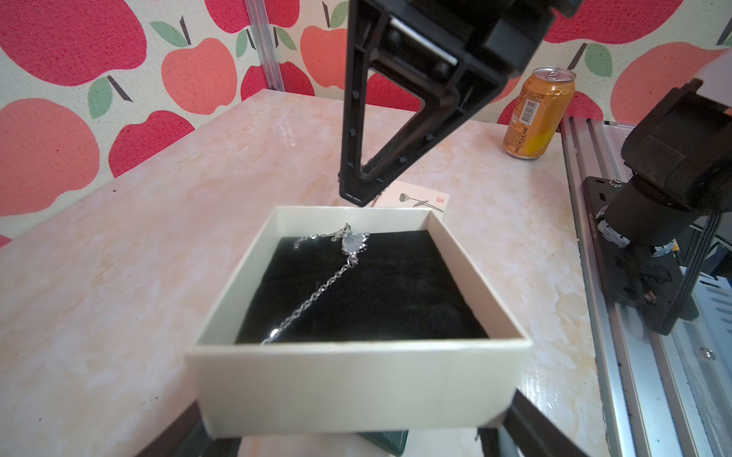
**What would you say the width of the orange can is (cm)?**
6.7 cm.

**What distance separates the orange can from the camera (cm)?**
37.0 cm.

